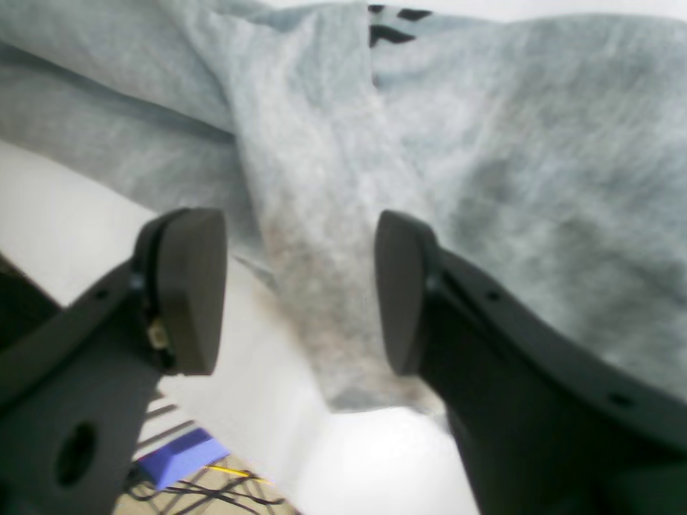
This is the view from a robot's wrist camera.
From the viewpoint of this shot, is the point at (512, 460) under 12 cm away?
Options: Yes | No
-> Yes
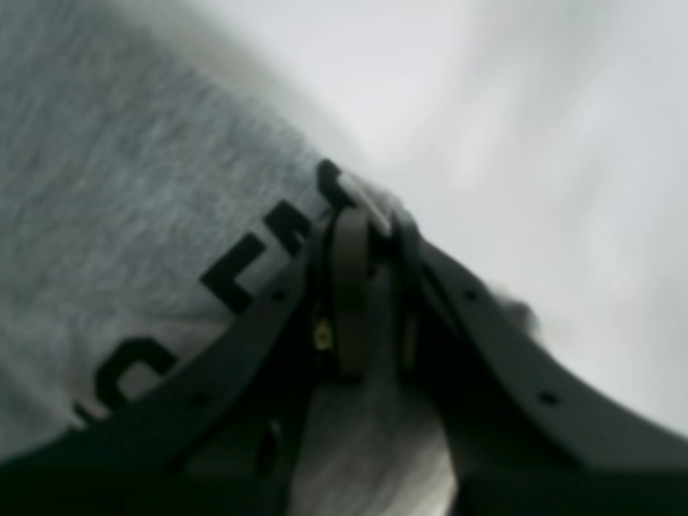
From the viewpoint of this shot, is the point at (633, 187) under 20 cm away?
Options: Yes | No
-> Yes
